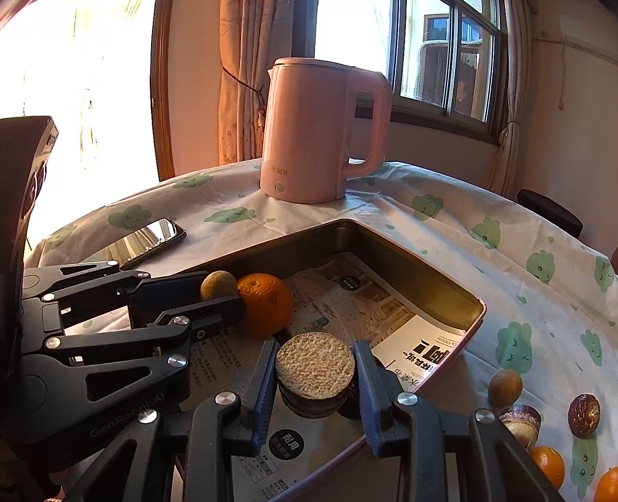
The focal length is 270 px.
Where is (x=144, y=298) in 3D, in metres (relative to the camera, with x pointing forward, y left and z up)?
(0.128, 0.093, -0.025)

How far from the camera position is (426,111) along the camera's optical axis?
1.355 metres

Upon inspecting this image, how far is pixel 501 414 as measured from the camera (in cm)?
11.5

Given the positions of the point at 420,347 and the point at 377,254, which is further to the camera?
the point at 377,254

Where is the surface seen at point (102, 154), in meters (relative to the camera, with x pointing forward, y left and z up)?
(0.757, 0.802, 0.403)

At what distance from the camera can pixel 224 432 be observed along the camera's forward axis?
2.39 inches

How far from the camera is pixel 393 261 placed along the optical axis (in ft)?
0.712

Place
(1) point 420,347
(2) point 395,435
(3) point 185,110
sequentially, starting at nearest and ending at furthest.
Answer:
(2) point 395,435 < (1) point 420,347 < (3) point 185,110

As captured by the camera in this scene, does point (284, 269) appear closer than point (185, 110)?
Yes

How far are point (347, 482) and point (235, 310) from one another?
114 millimetres

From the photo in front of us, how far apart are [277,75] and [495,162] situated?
219.9 cm

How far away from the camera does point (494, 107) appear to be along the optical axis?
1537mm

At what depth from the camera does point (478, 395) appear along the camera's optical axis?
136 mm

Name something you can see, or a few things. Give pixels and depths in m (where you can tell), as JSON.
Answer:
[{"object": "tabletop", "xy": [505, 258], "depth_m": 0.272}, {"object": "brown wrinkled fruit", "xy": [584, 414]}]

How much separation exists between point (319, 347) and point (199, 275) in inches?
3.61

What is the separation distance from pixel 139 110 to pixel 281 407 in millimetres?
1091

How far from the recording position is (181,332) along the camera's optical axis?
0.327ft

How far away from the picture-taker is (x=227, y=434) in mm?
60
